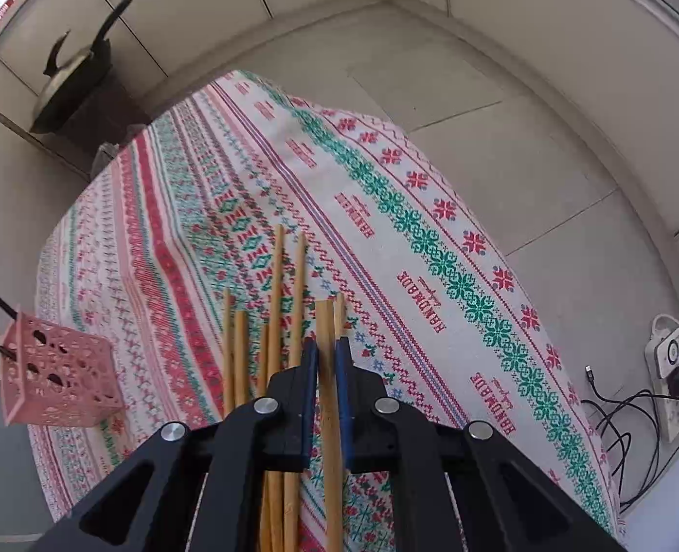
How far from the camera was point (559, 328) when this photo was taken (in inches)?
14.31

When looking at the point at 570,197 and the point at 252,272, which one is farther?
the point at 570,197

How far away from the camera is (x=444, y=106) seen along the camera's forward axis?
1.771 ft

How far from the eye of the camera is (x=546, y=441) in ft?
0.388

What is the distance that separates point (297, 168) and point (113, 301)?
0.207m

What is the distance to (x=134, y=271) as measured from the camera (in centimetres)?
21.8

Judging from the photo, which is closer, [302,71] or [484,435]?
[484,435]

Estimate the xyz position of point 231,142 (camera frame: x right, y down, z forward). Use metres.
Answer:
(-0.096, -0.121, 0.240)

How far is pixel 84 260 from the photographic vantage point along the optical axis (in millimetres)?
249

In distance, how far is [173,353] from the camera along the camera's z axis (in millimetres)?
191

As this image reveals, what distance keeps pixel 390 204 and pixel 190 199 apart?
0.164 m

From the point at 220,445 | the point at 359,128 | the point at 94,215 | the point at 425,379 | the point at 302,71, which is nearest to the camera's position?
the point at 220,445

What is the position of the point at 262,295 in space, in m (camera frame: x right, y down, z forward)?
(-0.050, 0.013, 0.191)

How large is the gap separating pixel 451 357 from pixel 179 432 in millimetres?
136

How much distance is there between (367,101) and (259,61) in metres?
0.482

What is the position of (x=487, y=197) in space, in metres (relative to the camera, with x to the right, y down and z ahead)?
(0.255, -0.133, 0.457)

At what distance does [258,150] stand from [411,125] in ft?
1.420

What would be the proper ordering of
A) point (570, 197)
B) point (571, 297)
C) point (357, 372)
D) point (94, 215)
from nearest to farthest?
point (357, 372), point (94, 215), point (571, 297), point (570, 197)

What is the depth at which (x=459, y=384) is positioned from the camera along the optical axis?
145 millimetres

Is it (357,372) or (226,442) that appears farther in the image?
(357,372)

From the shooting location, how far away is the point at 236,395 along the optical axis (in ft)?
0.547

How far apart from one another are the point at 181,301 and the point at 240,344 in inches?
2.72

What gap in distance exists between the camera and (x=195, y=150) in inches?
9.86
